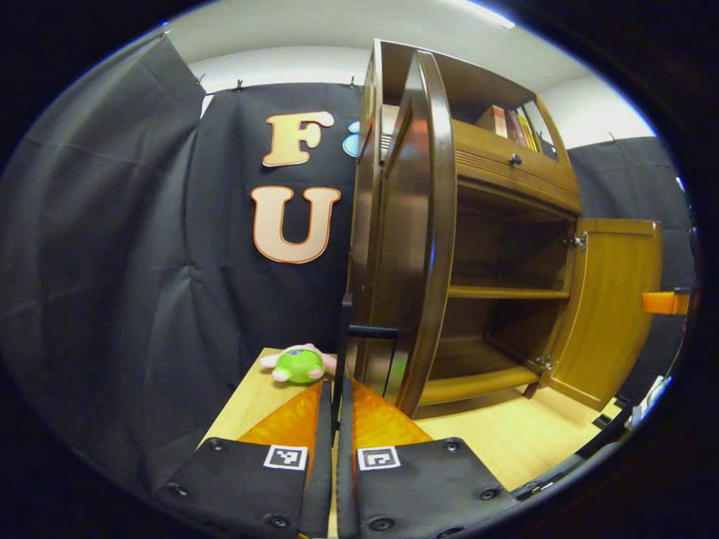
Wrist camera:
| depth offset the surface at x=461, y=323 relative to the green plush toy at x=299, y=364 (centimetres) | 18.9 |
| nearer the camera, the surface at x=505, y=155 or the surface at x=499, y=322 | surface at x=505, y=155 |
| camera depth of the surface at x=185, y=117 (centimetres) | 59.7 |
| sensor-to-surface at x=209, y=152 distance (centimetres) | 76.5 |
| the surface at x=267, y=250 observed depth (centimetres) | 87.7 |
| viewer distance to the surface at x=259, y=99 (centimetres) | 79.5 |
